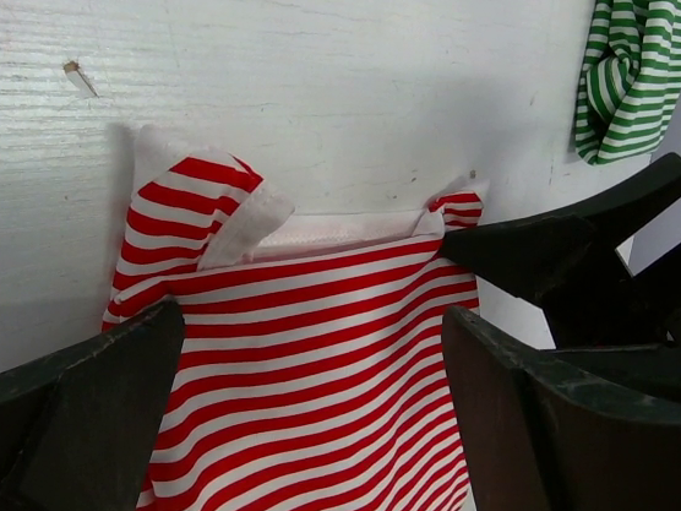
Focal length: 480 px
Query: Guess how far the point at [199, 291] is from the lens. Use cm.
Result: 15.4 centimeters
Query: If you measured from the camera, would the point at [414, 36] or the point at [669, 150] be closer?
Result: the point at [414, 36]
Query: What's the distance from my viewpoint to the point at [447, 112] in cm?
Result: 23.8 centimeters
